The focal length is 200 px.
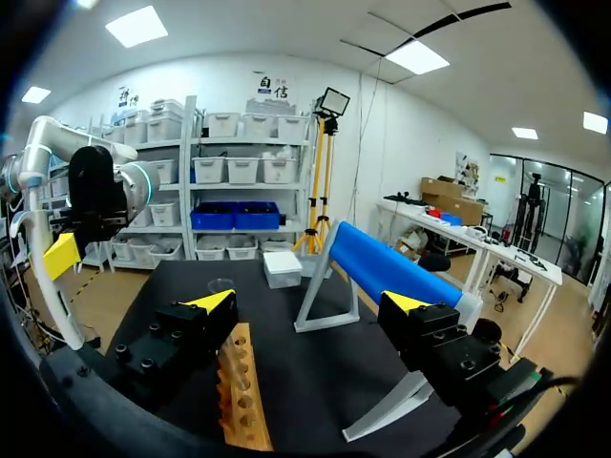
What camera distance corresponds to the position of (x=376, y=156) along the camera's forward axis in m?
2.63

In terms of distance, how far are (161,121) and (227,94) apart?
0.89 meters

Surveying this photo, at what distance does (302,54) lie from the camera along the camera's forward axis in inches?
74.28

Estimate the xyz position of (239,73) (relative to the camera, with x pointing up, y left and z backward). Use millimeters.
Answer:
(1796, 847, -1825)

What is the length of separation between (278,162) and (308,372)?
163.3 cm

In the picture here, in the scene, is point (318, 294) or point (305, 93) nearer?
point (318, 294)

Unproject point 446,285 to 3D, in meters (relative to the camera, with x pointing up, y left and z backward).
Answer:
(-0.061, -0.133, -0.156)

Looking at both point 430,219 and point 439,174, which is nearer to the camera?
point 430,219

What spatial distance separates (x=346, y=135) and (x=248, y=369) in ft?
8.67

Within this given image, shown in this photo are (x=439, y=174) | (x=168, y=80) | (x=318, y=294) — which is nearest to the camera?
(x=318, y=294)

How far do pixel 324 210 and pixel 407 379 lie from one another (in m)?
2.02

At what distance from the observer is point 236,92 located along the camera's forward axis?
1.89 meters

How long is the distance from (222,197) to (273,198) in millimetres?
612

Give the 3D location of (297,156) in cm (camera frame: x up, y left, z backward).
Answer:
(77.2, 13.9, -222.7)

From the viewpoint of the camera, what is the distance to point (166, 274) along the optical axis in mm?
566

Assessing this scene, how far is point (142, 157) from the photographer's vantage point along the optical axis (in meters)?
1.62

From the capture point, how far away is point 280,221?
6.516 ft

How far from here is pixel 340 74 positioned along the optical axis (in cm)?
216.6

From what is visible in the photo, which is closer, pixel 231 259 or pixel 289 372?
pixel 289 372

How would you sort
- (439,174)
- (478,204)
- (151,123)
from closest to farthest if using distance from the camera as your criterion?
1. (151,123)
2. (478,204)
3. (439,174)

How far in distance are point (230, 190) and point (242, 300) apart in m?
1.93

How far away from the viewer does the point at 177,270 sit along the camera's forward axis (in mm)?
604

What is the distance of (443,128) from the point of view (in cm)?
290.2
